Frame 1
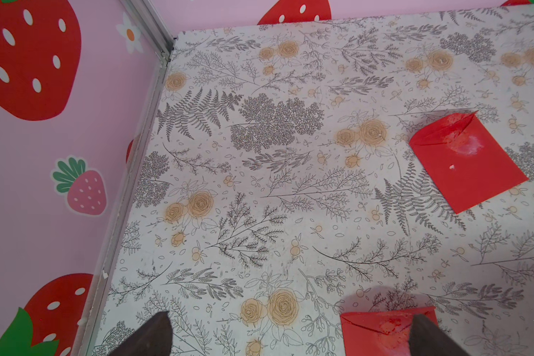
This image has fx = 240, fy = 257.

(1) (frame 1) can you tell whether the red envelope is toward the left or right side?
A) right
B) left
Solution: A
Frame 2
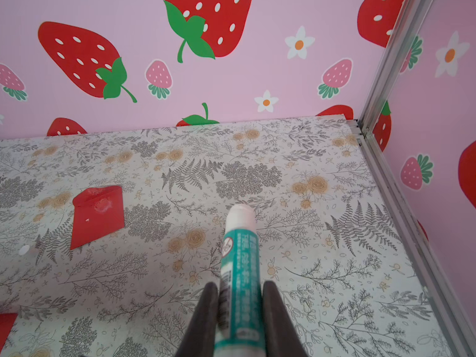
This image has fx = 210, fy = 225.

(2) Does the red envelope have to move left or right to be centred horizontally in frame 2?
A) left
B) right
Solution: B
